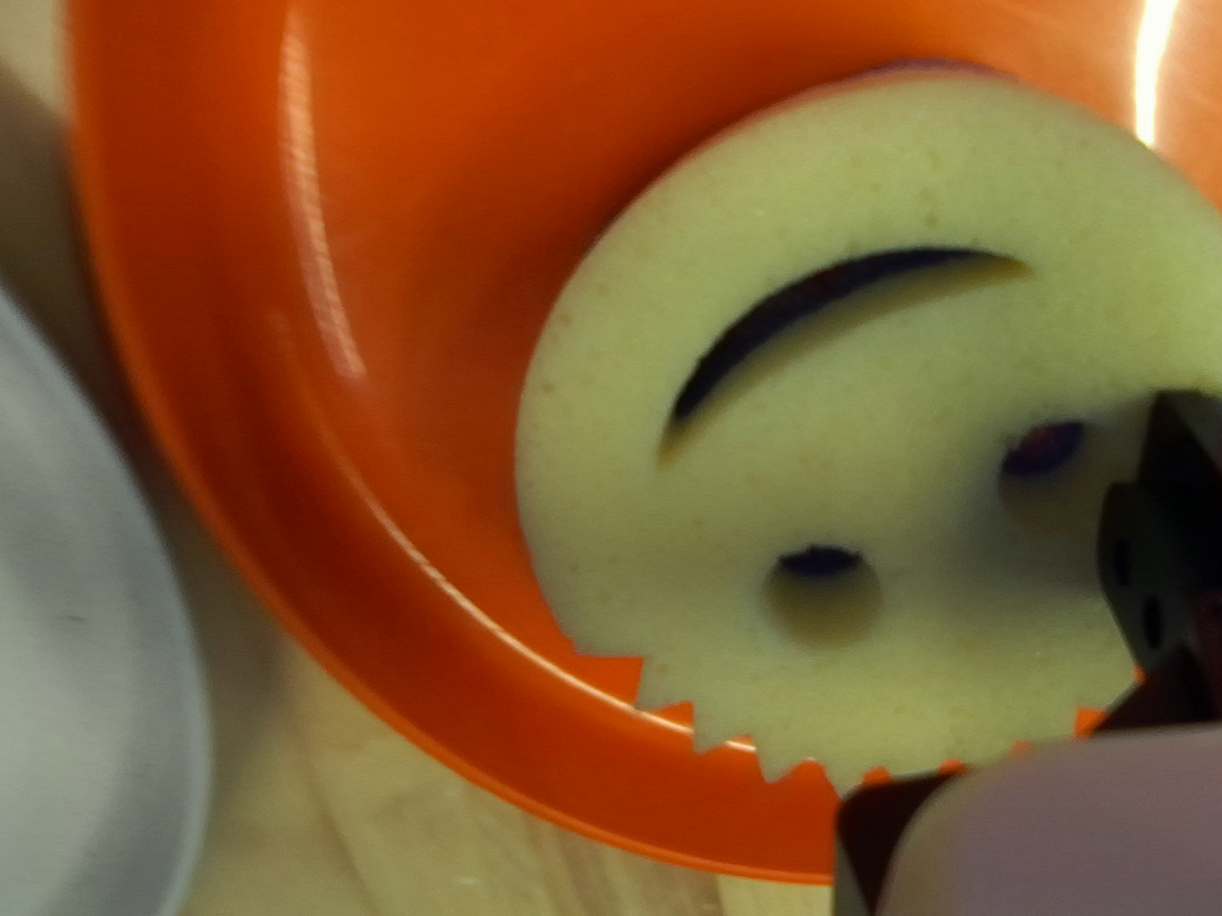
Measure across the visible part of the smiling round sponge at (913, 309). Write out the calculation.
Physical size ≈ 9.6 cm
Edge pixels: (747, 734), (1004, 80)
Size in pixels = √((1004 − 747)² + (734 − 80)²) = 703 px
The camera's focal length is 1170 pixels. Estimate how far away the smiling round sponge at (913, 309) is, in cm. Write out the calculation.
Depth = focal length × physical size / size in pixels = 1170 × 9.6 / 703 = 16.0 cm
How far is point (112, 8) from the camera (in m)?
0.139
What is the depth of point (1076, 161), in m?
0.137
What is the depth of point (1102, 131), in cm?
13.6
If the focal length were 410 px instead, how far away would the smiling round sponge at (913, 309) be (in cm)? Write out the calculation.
Depth = focal length × physical size / size in pixels = 410 × 9.6 / 703 = 5.6 cm
